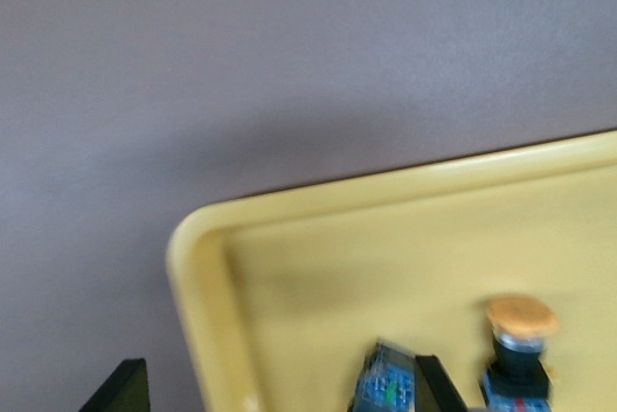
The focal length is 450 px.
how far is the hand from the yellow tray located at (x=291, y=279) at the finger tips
13.9 centimeters
